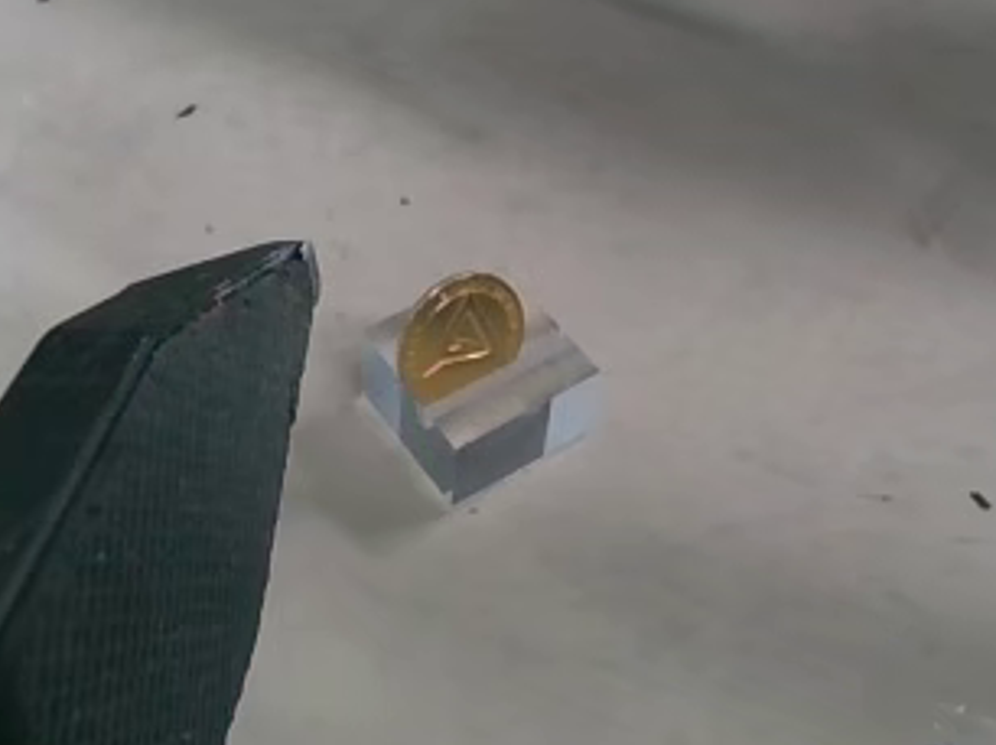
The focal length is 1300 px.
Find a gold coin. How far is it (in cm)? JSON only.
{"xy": [463, 336], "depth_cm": 21.4}
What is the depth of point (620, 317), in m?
0.249
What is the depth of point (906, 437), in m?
0.239
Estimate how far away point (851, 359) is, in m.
0.250
